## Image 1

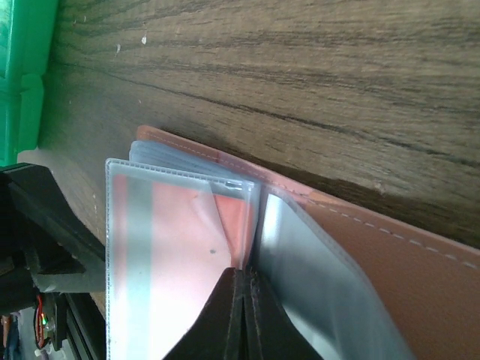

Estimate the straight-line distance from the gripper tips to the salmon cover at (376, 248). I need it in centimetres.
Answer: 4.5
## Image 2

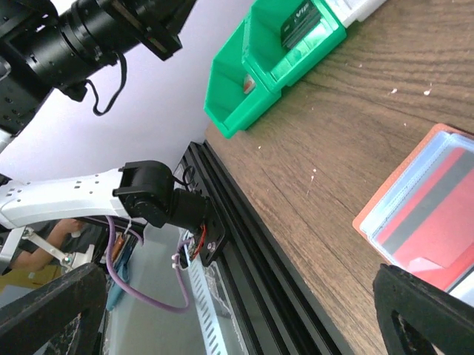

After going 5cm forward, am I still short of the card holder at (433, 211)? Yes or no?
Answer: yes
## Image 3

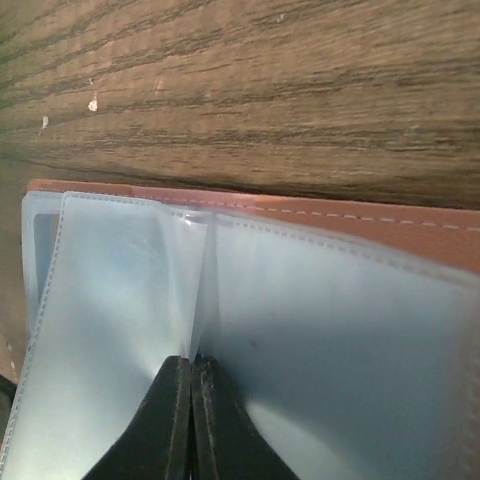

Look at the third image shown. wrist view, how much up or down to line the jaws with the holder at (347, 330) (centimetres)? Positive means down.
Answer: -2.7
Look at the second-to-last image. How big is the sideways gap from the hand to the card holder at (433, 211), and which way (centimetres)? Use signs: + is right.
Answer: +13.0
